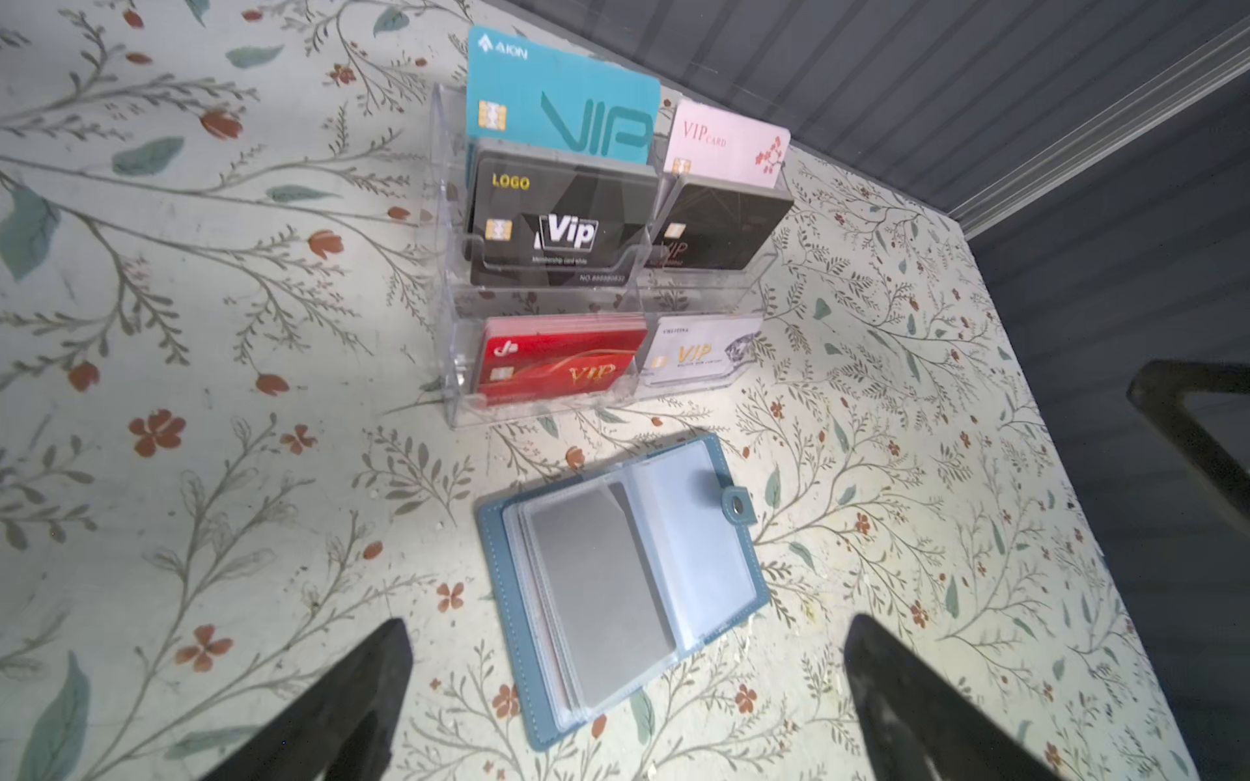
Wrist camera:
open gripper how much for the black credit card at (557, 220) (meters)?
Around 0.058 m across.

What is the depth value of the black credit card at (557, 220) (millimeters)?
Close to 201 mm.

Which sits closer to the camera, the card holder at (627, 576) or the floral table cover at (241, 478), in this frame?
The floral table cover is the nearer one.

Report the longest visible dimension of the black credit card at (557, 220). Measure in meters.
0.085 m, roughly.

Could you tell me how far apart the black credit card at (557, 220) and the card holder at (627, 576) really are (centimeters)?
Around 16.7 cm, point to point.

